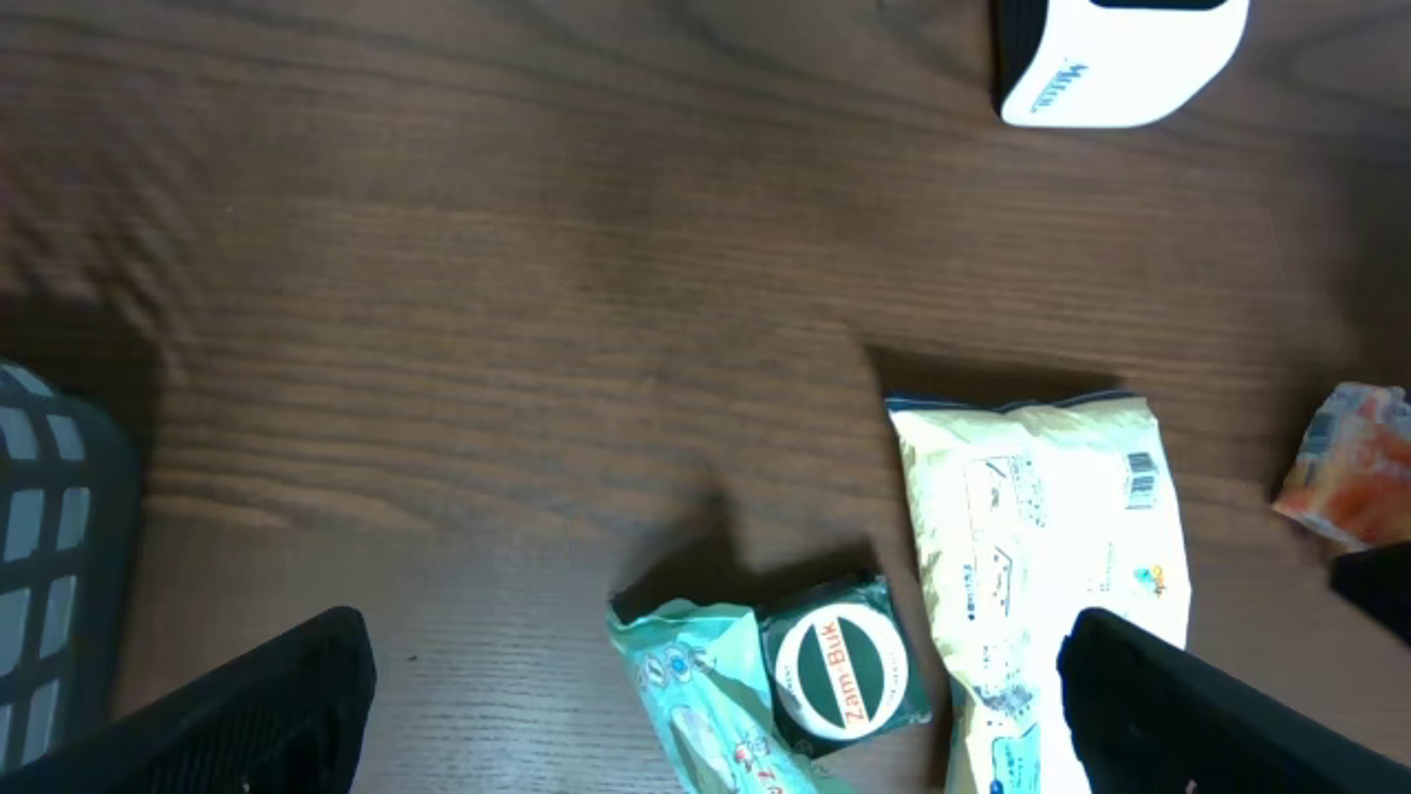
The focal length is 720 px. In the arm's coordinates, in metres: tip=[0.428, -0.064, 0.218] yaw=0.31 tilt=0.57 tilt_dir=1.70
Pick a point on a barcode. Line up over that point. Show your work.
Barcode: at (1138, 462)
Going straight down, the gripper lands at: (649, 528)
Error right in the picture: about 0.200 m
Error up in the picture: about 0.030 m
Picture right, in the arm's axes = (cos(yaw), sin(yaw)) = (cos(0.31), sin(0.31)) = (0.952, 0.305)
Picture up, in the arm's axes = (-sin(yaw), cos(yaw)) = (-0.305, 0.952)
Move = error right * picture right + error up * picture up = 0.200 * (0.952, 0.305) + 0.030 * (-0.305, 0.952) = (0.181, 0.090) m
Goal = tip + move = (0.428, -0.064) + (0.181, 0.090) = (0.609, 0.026) m
Length of the move = sqrt(0.181^2 + 0.090^2) = 0.202 m
Lined up before moving (within 0.02 m)? 0.202 >= 0.02, so no
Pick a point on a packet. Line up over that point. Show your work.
Packet: at (1041, 492)
Going straight down, the gripper lands at: (649, 528)
Error right in the picture: about 0.149 m
Error up in the picture: about 0.017 m
Picture right, in the arm's axes = (cos(yaw), sin(yaw)) = (cos(0.31), sin(0.31)) = (0.952, 0.305)
Picture up, in the arm's axes = (-sin(yaw), cos(yaw)) = (-0.305, 0.952)
Move = error right * picture right + error up * picture up = 0.149 * (0.952, 0.305) + 0.017 * (-0.305, 0.952) = (0.137, 0.062) m
Goal = tip + move = (0.428, -0.064) + (0.137, 0.062) = (0.565, -0.002) m
Length of the move = sqrt(0.137^2 + 0.062^2) = 0.150 m
Lined up before moving (within 0.02 m)? 0.150 >= 0.02, so no
